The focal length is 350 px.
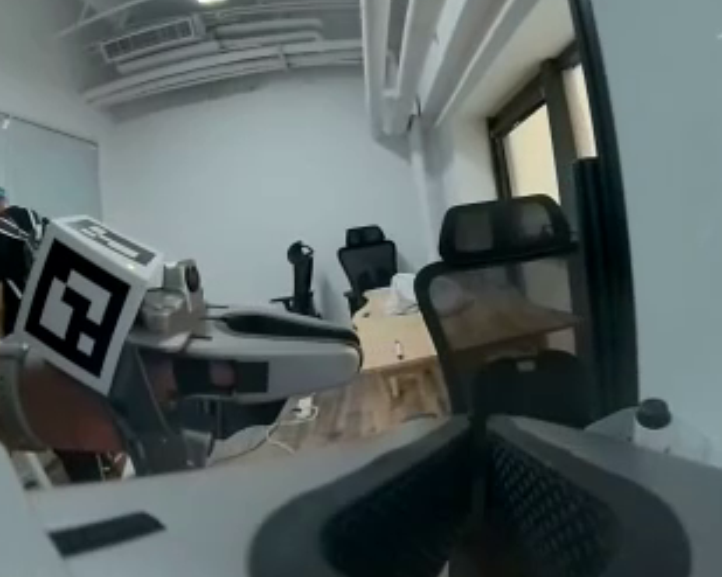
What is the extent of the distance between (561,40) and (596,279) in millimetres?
1407

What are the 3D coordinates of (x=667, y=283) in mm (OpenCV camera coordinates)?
(168, 1, 148)

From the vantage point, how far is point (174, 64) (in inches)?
111.19

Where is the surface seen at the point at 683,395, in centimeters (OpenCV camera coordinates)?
(18.1, 7.1, 14.7)

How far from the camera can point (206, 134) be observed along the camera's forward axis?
3.266 meters

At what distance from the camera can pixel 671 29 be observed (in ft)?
0.320

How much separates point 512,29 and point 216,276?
3153mm

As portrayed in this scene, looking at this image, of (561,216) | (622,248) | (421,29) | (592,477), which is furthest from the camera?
(421,29)

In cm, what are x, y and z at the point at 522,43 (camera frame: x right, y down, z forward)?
(57.3, -97.4, 108.8)

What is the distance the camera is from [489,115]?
6.882 feet

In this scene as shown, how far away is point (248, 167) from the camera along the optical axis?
328.2 cm

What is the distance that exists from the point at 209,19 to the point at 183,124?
998mm

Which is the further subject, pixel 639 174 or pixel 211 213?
pixel 211 213

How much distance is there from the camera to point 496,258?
2.891 feet

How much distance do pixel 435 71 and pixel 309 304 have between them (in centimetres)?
206.8

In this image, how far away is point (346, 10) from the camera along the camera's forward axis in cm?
272.7

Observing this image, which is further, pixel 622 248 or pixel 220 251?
pixel 220 251

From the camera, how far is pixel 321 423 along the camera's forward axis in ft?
7.503

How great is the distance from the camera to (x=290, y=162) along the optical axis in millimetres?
3258

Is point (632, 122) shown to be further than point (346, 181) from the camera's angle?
No

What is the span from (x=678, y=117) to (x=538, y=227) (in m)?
0.784

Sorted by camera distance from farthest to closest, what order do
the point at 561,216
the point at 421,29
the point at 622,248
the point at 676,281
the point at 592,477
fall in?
the point at 421,29 → the point at 561,216 → the point at 622,248 → the point at 676,281 → the point at 592,477

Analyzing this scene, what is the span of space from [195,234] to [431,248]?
2.194 m
